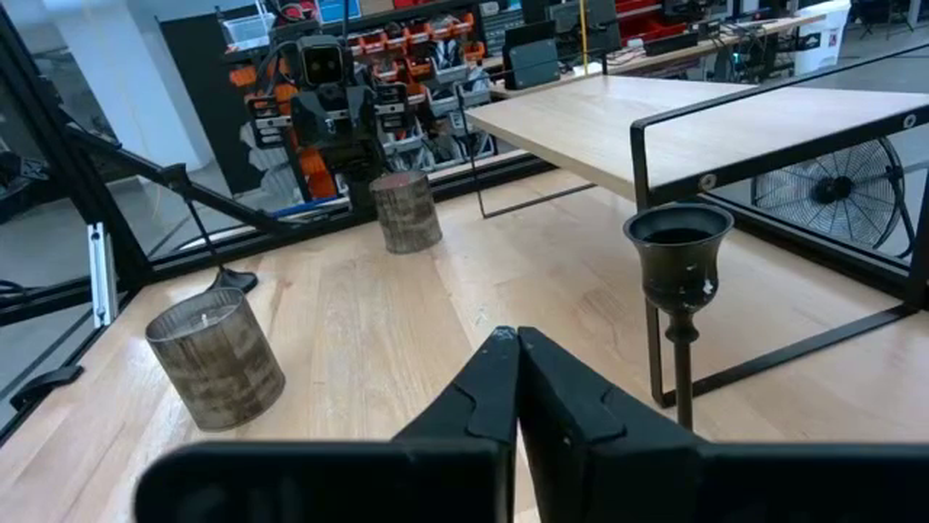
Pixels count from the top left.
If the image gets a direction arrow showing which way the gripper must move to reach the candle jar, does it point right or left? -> left
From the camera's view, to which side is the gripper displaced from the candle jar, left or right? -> right
